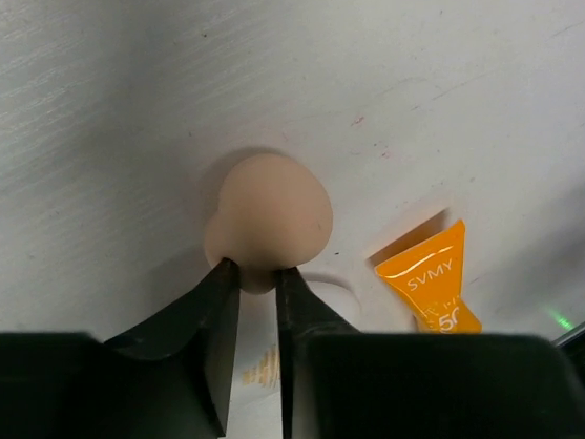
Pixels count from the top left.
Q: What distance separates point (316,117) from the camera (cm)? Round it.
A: 14
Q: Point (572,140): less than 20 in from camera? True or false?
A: true
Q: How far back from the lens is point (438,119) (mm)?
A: 168
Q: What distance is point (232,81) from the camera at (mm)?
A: 125
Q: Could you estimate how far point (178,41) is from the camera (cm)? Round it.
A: 11
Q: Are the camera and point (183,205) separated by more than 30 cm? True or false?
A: false
